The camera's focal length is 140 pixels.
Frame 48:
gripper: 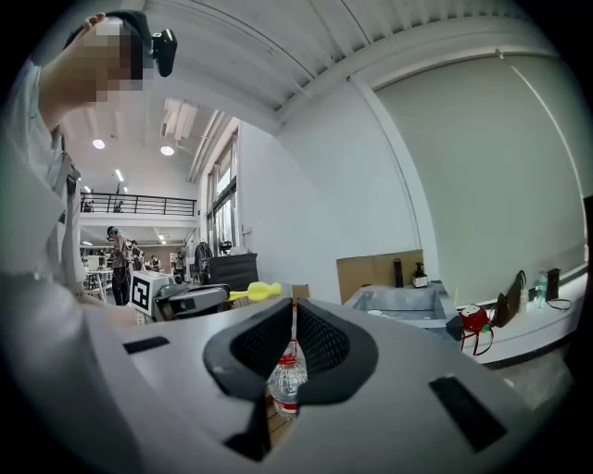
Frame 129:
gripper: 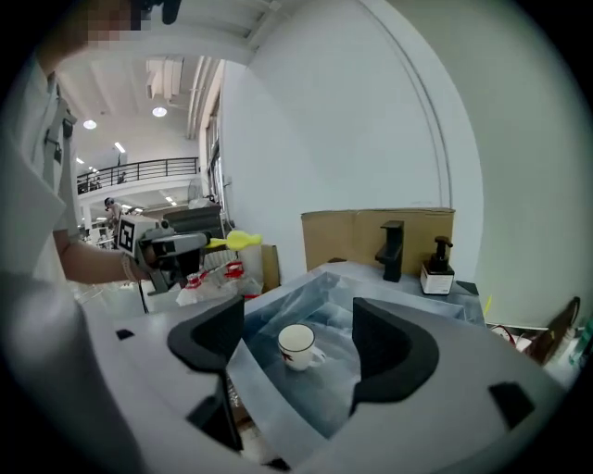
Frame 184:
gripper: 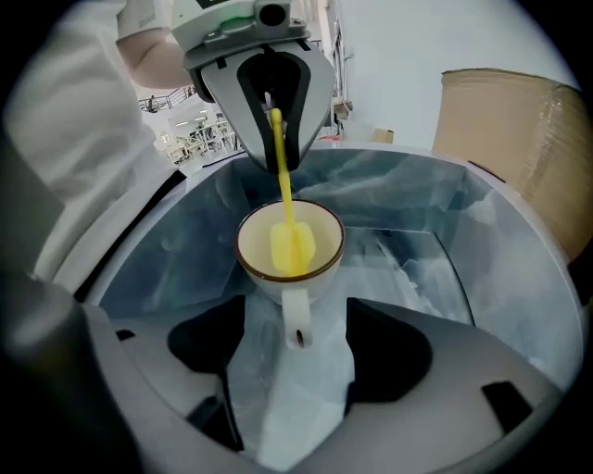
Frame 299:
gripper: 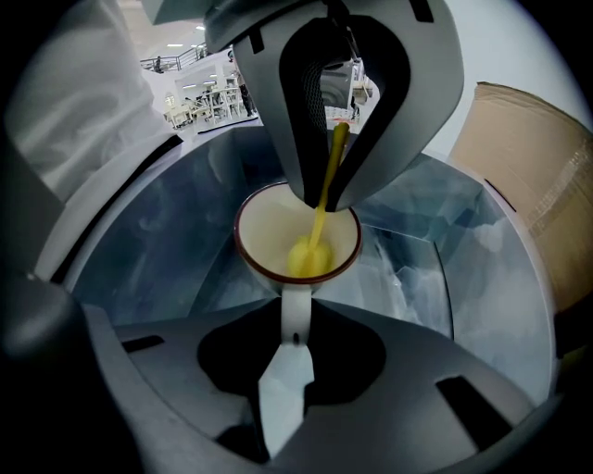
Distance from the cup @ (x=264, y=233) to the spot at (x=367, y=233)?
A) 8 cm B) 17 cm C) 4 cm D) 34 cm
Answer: B
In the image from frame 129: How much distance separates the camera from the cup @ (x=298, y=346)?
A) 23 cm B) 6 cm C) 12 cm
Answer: A
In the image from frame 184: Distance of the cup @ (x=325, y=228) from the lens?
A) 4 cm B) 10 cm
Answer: B
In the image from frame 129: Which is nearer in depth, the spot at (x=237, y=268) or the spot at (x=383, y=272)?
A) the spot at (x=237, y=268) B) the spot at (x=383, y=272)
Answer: B
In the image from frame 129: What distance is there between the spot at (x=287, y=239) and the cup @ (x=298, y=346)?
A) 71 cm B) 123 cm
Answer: A
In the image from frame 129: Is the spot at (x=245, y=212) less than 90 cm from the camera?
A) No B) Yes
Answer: A
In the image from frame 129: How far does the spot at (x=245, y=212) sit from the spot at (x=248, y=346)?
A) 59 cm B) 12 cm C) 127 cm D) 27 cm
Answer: C
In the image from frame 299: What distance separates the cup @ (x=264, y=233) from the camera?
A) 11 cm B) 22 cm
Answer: A
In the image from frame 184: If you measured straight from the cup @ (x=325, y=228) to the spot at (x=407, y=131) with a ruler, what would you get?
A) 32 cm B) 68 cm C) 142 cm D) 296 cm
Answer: B
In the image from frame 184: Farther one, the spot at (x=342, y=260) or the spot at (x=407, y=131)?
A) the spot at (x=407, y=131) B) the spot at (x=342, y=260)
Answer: A
